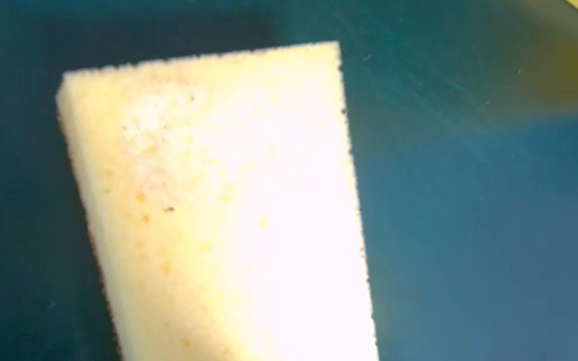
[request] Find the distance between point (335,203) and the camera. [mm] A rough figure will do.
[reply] 102
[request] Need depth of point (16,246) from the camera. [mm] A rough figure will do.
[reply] 71
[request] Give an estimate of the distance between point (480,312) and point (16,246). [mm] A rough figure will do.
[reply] 193
